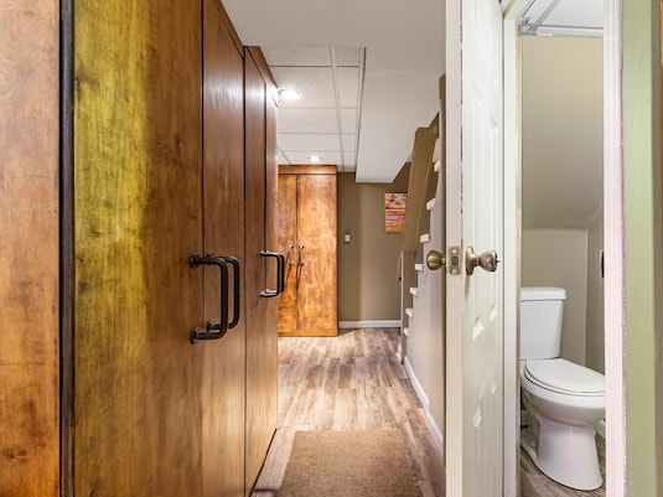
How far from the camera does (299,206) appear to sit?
4.77 meters

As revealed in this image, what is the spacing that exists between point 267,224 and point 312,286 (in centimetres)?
286

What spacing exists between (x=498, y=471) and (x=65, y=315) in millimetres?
1414

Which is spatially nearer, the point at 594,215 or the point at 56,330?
the point at 56,330

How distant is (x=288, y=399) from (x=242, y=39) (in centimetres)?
234

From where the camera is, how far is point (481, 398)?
990 mm

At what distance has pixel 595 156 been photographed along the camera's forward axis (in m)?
1.92

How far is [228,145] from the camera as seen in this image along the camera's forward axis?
52.8 inches

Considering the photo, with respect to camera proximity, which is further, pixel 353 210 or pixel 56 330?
pixel 353 210

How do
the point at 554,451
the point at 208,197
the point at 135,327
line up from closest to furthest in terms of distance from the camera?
the point at 135,327 → the point at 208,197 → the point at 554,451

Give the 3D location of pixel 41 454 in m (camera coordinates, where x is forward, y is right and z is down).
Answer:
(0.58, -0.43, 0.31)

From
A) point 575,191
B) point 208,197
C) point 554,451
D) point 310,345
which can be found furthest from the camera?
point 310,345

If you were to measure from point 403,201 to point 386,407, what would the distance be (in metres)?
3.26

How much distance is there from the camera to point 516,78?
4.35 ft

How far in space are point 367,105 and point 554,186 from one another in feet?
4.12

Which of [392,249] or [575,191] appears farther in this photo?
[392,249]

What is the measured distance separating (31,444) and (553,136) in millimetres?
2300

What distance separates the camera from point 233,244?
4.65 ft

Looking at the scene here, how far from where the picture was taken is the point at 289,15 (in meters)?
1.36

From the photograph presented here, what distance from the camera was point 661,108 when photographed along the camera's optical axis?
0.45 metres

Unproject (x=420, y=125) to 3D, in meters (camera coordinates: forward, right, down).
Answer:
(2.65, 0.67, -0.91)

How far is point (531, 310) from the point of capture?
2012 millimetres

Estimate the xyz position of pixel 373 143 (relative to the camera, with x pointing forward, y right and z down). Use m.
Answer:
(3.25, 0.39, -0.95)
